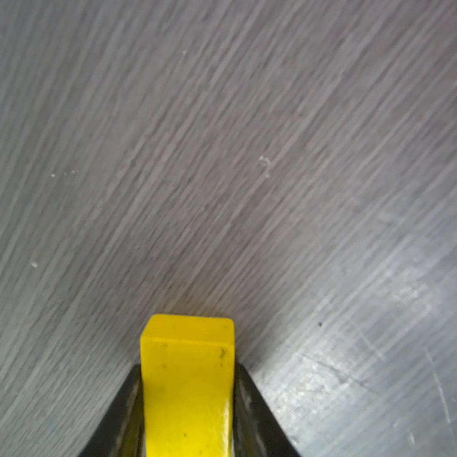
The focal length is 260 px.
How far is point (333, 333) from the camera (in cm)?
8.8
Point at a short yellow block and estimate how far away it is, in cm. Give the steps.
Location: (187, 346)
Endpoints: (143, 385), (232, 385)
Span in pixels = 232 - 143 = 89 px
Physical span ≈ 2.9 cm
Depth = focal length · physical span / span in pixels = 260 · 2.9 / 89 = 8.5 cm
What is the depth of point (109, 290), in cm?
10.0
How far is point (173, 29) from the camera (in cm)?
7.9
